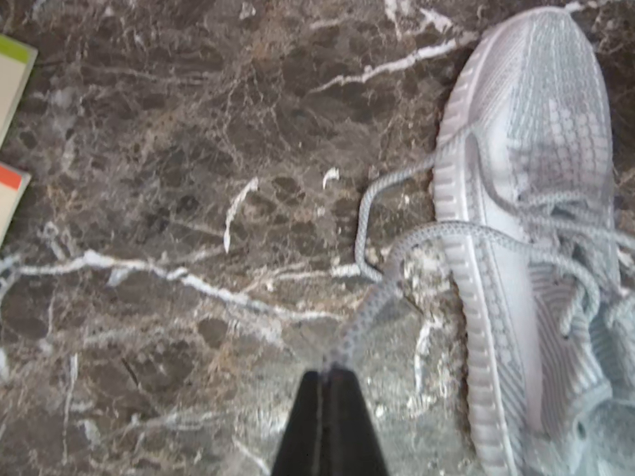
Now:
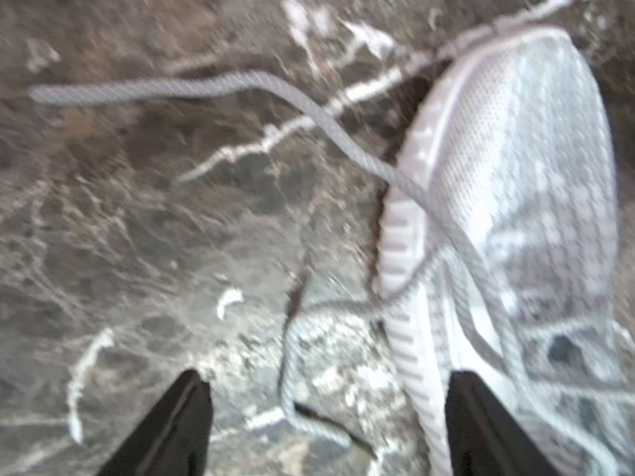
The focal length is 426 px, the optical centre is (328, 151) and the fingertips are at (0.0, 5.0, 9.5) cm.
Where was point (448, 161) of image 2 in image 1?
[482, 87]
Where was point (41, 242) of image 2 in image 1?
[229, 115]
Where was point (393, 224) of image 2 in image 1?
[444, 134]
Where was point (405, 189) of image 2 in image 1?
[453, 110]
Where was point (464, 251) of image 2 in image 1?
[490, 142]
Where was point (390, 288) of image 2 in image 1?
[440, 176]
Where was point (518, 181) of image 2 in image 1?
[532, 103]
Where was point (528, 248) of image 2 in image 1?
[540, 147]
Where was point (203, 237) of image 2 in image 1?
[320, 130]
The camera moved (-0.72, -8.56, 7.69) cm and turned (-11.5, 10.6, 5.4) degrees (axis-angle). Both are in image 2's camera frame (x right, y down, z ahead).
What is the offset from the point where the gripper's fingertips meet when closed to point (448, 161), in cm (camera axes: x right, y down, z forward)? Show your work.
Match in image 1: (482, 87)
Lens distortion: small
With the camera's turn undone = (482, 87) rotated by (11.5, -10.6, -5.4) degrees = (393, -10)
Shift in y = -10 - 161 = -171 px
Pixels from centre = -10 - 151 = -161 px
Depth = (focal length × move down - pixels from centre × move ahead) / shift = (426 × (-8.56) - (-161) × 7.69) / (-171) = (-3646.56 - (-1238.09)) / (-171) = -2408.47 / (-171) = 14.1 cm
Right of the camera = (x - centre x) × depth / focal length = (448 - 328) × 14.1 / 426 = 4.0 cm
Down from the camera = (y - centre y) × depth / focal length = (161 - 151) × 14.1 / 426 = 0.3 cm
From the fingertips = (right, down, depth) - fingertips = (4.0, 0.3, 14.1) - (0.0, 5.0, 9.5) = (4.0, -4.7, 4.6) cm
Between the fingers? no
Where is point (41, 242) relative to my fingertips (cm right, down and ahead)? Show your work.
Match in image 1: (229, 115)
Lens distortion: small
With the camera's turn undone = (229, 115) rotated by (11.5, -10.6, -5.4) degrees = (128, 35)
Shift in y = 35 - 242 = -207 px
Pixels from centre = 35 - 151 = -116 px
Depth = (focal length × move down - pixels from centre × move ahead) / shift = (426 × (-8.56) - (-116) × 7.69) / (-207) = (-3646.56 - (-892.04)) / (-207) = -2754.52 / (-207) = 13.3 cm
Right of the camera = (x - centre x) × depth / focal length = (41 - 328) × 13.3 / 426 = -9.0 cm
Down from the camera = (y - centre y) × depth / focal length = (242 - 151) × 13.3 / 426 = 2.8 cm
From the fingertips = (right, down, depth) - fingertips = (-9.0, 2.8, 13.3) - (0.0, 5.0, 9.5) = (-9.0, -2.2, 3.8) cm
Between the fingers? no
